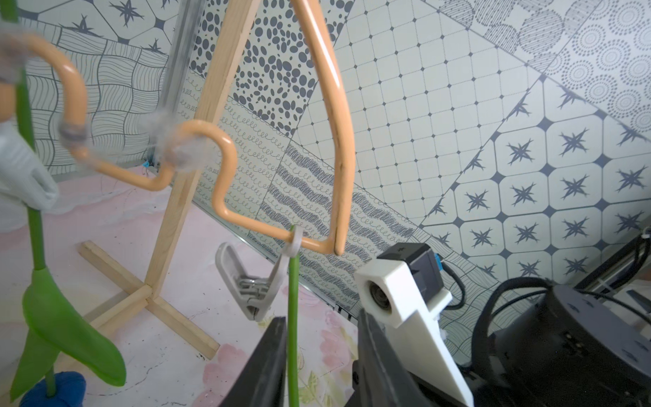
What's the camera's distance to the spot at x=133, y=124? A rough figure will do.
58 cm
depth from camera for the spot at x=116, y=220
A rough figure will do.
47 cm
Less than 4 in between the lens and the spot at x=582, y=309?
No
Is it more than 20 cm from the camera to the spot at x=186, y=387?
Yes
